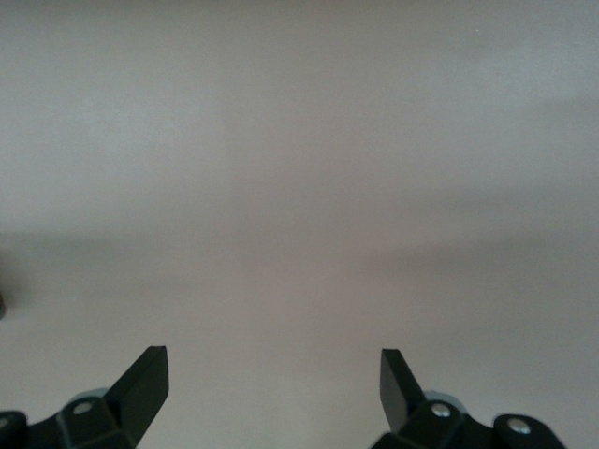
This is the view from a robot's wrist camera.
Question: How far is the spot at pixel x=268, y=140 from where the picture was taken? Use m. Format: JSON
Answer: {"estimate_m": 0.520}

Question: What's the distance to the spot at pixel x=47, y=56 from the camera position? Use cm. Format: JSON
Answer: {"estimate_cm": 50.1}

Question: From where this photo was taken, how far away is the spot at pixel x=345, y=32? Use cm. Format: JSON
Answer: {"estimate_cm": 48.6}

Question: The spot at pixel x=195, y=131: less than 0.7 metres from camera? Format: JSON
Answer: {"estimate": true}

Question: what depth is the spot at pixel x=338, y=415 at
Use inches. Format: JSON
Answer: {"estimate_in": 24.5}

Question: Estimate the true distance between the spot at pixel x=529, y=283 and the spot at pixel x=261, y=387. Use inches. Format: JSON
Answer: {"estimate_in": 18.3}

